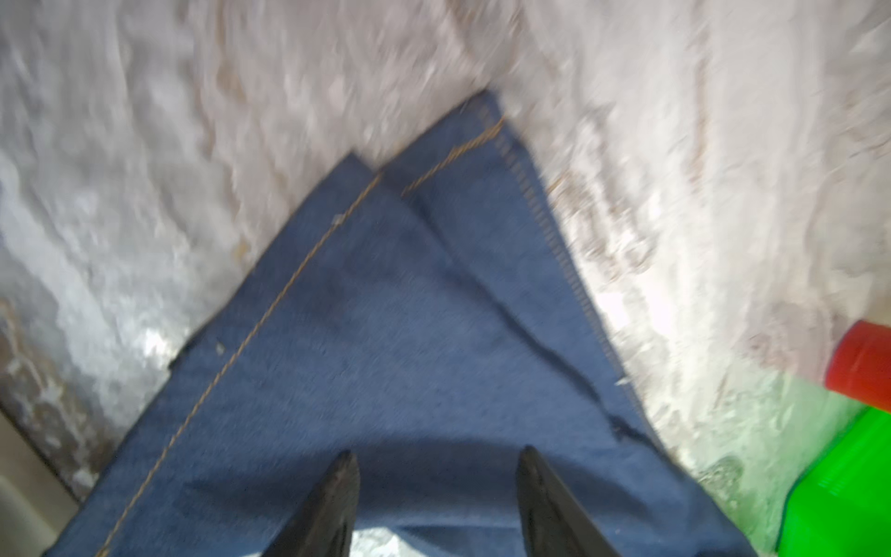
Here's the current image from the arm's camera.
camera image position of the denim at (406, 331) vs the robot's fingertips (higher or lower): higher
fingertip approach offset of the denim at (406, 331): 58 millimeters
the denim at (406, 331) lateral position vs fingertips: 14 millimeters to the left
